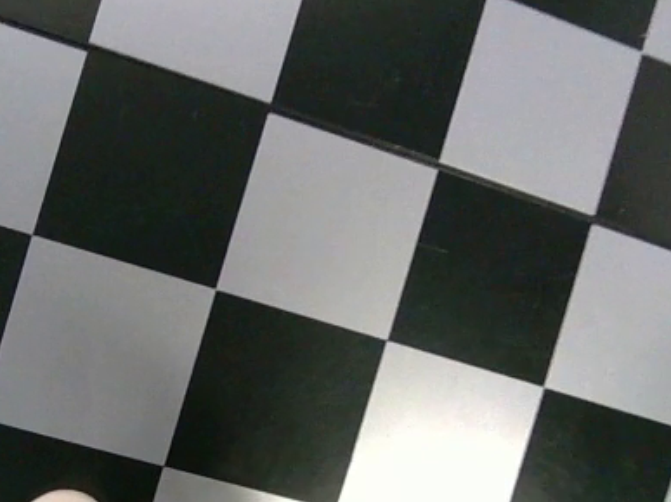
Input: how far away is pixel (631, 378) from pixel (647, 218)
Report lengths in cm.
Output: Roughly 3.0 centimeters.
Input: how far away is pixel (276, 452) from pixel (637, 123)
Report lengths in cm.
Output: Roughly 9.0 centimeters.
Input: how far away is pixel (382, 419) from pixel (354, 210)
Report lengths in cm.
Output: Roughly 3.7 centimeters.
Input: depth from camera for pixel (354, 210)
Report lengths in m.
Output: Roughly 0.121 meters.
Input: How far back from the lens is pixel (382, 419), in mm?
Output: Roughly 120 millimeters.
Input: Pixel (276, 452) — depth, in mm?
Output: Roughly 115 millimeters.
